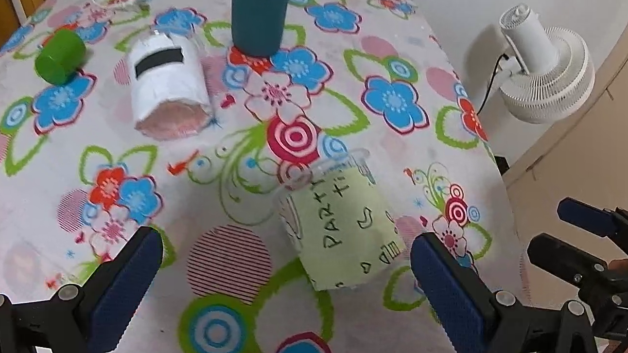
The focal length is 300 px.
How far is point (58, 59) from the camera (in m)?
0.24
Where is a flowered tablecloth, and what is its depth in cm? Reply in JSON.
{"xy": [87, 194], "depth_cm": 20.7}
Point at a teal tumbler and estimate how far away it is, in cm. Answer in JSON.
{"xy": [260, 5], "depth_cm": 26.8}
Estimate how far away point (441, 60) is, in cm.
38.6
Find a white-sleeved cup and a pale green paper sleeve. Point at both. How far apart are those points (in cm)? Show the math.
White-sleeved cup: pixel (167, 90), depth ≈ 20.4 cm
Pale green paper sleeve: pixel (342, 223), depth ≈ 15.7 cm
Difference across the image ≈ 14.3 cm
Depth difference = 20.4 - 15.7 = 4.7 cm
Distance = √(difference across the image² + depth difference²) = √(14.3² + 4.7²) = 15.1 cm
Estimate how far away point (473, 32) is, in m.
0.66
